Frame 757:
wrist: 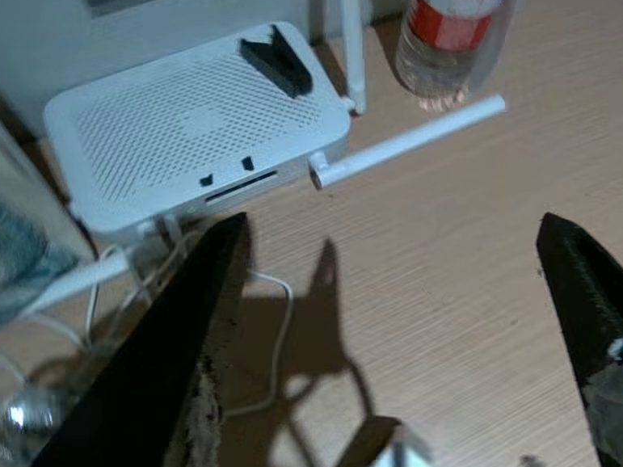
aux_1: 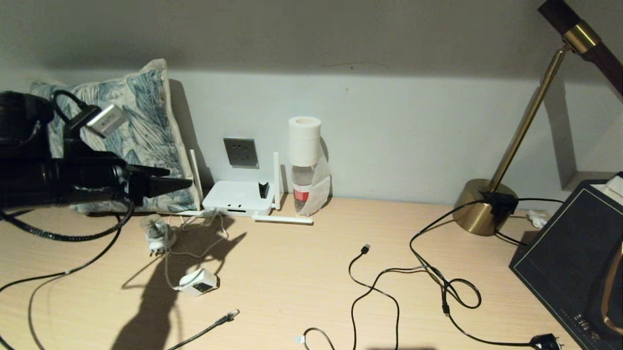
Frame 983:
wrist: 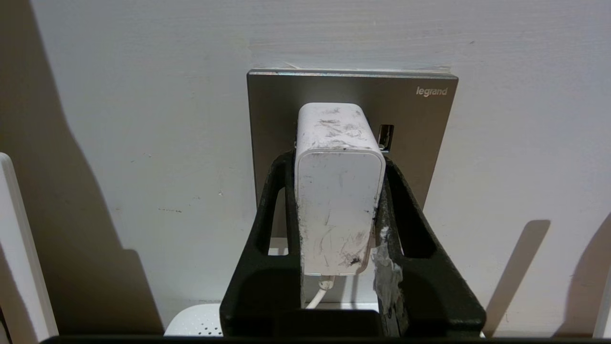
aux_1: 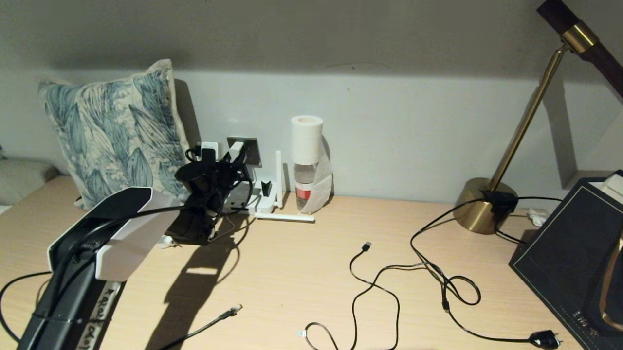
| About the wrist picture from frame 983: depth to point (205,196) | 17.4 cm |
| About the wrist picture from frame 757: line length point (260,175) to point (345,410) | 17.7 cm |
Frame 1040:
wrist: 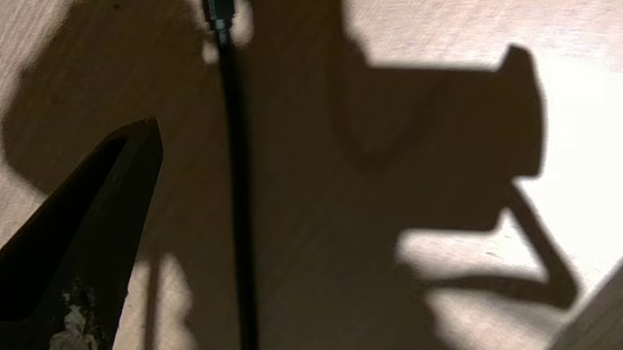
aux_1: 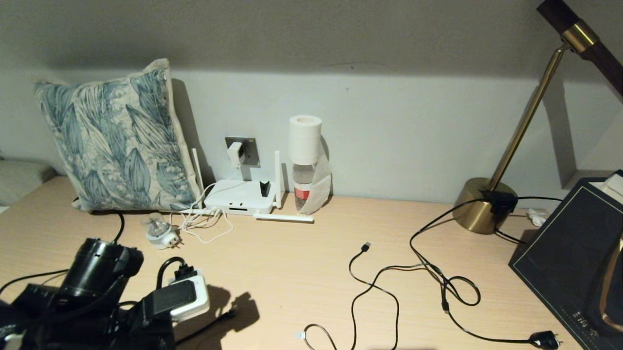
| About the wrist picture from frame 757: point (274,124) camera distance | 40.2 cm |
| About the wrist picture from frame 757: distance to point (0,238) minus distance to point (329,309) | -7.6 cm |
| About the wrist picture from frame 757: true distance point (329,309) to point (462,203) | 13.7 cm |
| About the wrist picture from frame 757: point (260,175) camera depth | 39.2 cm |
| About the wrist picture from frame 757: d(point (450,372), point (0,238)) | 29.2 cm |
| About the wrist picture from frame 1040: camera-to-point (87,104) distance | 23.3 cm |
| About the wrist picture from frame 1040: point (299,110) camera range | 21.7 cm |
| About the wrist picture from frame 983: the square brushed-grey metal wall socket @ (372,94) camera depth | 13.8 cm |
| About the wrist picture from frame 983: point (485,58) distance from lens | 14.3 cm |
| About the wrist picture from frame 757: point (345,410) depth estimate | 35.5 cm |
